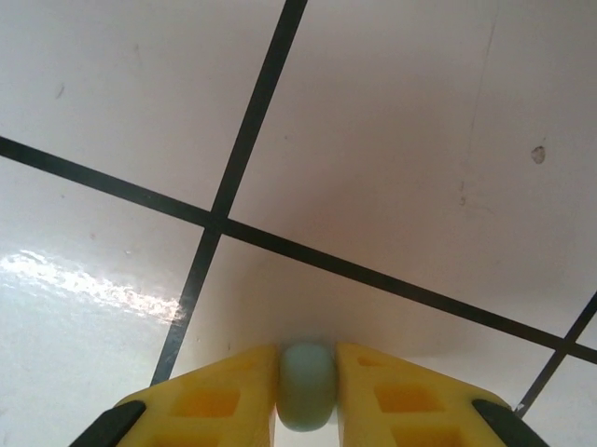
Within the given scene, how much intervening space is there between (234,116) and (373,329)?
0.201 feet

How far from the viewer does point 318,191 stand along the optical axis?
0.082 metres

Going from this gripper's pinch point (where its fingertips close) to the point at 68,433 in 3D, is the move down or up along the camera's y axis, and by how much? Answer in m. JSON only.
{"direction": "down", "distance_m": 0.020}

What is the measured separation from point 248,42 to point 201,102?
0.015 m

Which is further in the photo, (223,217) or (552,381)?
(552,381)

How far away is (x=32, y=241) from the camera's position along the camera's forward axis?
8.0cm

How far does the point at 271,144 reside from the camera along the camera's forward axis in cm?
7.8

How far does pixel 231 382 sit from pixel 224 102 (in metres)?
0.056

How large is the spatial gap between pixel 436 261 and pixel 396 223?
14mm

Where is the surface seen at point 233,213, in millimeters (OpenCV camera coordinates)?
(-14, -3, 82)

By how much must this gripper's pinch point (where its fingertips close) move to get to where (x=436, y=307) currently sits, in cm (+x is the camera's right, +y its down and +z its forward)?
(3.3, -1.4, 0.0)

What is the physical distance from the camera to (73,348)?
0.089 meters

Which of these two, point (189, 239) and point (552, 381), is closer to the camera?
point (189, 239)

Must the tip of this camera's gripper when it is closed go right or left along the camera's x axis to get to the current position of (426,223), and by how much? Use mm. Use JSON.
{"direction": "right", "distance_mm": 28}

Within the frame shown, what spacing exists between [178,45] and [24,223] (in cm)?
5.0

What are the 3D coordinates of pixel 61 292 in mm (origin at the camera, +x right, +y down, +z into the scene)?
(-55, 15, 84)

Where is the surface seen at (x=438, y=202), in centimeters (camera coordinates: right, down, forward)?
(3.2, -0.6, 8.5)

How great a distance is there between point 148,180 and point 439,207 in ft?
0.214

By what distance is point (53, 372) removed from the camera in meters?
0.091

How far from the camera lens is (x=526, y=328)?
97 mm

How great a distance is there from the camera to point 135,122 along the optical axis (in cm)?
7.5

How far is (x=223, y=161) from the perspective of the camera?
0.078 meters

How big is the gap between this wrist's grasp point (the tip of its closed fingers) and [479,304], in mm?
47

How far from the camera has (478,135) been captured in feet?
0.265

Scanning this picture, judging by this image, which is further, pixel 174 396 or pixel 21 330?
pixel 21 330
